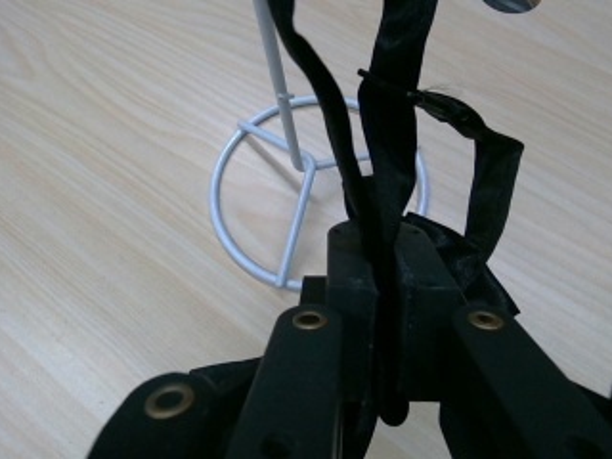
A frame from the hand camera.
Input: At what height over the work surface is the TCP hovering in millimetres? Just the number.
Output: 127
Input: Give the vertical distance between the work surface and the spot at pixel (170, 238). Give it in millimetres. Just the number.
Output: 0
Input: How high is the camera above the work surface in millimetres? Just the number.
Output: 234
